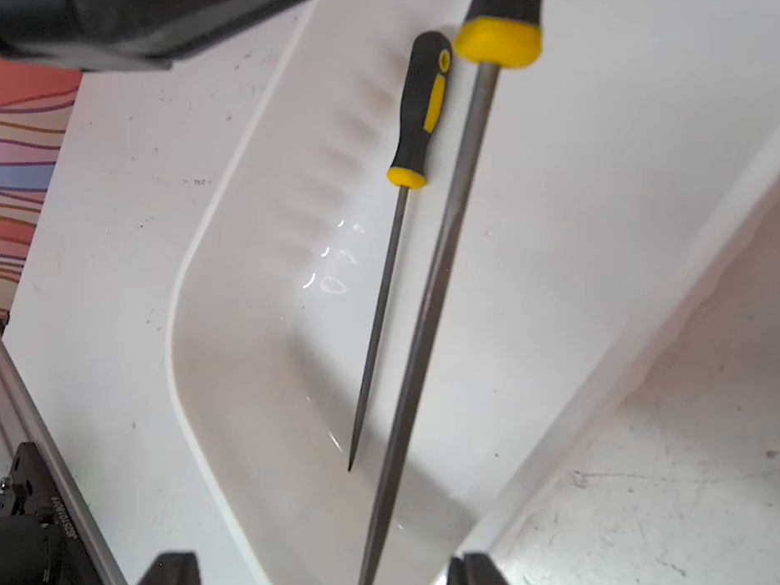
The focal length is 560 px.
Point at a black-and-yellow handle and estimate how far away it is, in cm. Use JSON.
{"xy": [429, 53], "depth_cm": 24.3}
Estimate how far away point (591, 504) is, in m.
0.181
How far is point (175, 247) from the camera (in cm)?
38.1
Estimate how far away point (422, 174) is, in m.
0.244
